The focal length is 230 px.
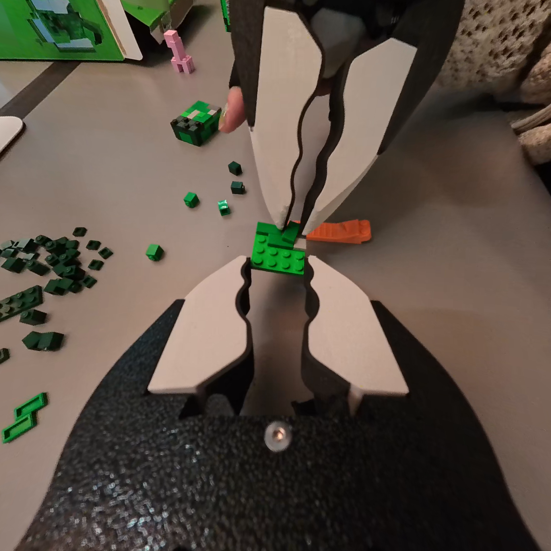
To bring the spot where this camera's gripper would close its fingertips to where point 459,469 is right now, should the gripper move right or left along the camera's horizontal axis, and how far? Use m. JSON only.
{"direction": "right", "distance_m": 0.038}

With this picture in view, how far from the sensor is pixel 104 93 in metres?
0.310

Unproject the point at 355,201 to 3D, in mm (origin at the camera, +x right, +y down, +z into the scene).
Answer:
(70, -65, 203)

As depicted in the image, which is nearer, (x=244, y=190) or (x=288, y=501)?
(x=288, y=501)

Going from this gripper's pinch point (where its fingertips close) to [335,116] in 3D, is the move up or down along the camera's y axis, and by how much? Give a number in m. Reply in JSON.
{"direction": "up", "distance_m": 0.070}

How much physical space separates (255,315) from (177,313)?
79 mm

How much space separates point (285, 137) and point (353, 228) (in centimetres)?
9.2

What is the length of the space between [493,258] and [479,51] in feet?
0.559

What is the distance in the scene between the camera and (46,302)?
0.173 m

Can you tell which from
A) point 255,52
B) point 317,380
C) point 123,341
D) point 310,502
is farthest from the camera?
point 123,341

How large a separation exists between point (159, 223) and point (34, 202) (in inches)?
5.25

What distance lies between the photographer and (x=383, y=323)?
0.083m

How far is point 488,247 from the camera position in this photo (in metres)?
0.176

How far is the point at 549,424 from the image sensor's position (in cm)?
12.4

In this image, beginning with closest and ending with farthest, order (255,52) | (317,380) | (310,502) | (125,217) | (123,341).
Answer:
(310,502) → (317,380) → (255,52) → (123,341) → (125,217)

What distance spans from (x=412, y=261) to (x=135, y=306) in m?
0.207

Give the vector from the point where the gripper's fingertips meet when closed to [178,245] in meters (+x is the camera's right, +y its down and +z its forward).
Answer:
(-0.080, -0.016, 0.047)

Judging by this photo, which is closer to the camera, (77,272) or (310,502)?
(310,502)

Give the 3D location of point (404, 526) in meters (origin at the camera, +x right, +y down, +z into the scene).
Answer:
(0.022, 0.042, 0.039)

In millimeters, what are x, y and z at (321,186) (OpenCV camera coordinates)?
(25, -48, 123)

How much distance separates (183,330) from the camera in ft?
0.260

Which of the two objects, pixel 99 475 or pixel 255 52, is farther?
pixel 255 52

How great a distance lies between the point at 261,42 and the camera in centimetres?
9.5

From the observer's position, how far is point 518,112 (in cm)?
24.5

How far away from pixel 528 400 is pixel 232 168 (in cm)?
26.6

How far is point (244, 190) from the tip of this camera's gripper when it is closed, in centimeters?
10.4

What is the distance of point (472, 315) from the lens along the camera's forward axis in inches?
6.02
